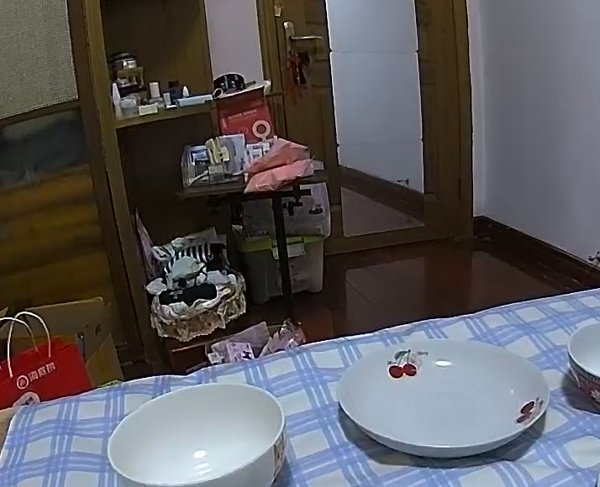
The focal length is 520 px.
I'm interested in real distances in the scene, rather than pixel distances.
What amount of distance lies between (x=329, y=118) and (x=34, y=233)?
1222mm

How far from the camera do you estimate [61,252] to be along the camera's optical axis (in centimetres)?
135.4

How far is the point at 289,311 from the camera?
154.8 centimetres

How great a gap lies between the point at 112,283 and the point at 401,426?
1160 mm

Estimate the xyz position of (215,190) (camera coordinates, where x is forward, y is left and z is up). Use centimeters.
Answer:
(130.4, 21.2, 13.9)

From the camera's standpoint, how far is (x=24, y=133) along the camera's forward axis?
1.300 m

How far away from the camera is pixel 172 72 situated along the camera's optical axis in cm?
151.8

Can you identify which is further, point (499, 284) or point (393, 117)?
point (393, 117)

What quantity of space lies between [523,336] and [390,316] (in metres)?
1.114

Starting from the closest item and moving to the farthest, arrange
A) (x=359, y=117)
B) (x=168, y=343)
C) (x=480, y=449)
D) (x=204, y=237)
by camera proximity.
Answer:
1. (x=480, y=449)
2. (x=168, y=343)
3. (x=204, y=237)
4. (x=359, y=117)

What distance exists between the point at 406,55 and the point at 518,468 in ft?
6.781

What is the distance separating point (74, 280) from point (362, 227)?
1.284 metres

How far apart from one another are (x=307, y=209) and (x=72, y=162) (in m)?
0.746

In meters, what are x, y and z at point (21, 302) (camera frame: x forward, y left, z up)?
(1.350, 0.809, -0.138)

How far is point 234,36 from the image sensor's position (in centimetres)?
186.9

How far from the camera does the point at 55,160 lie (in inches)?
51.87

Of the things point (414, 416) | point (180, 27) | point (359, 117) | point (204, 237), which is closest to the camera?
point (414, 416)

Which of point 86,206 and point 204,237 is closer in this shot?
point 86,206

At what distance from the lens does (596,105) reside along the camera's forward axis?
1569 millimetres

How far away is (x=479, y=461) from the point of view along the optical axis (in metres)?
0.342

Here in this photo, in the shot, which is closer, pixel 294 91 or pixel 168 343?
pixel 168 343

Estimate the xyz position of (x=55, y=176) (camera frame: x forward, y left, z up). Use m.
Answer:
(1.321, 0.668, 0.211)

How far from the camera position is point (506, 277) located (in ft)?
6.294
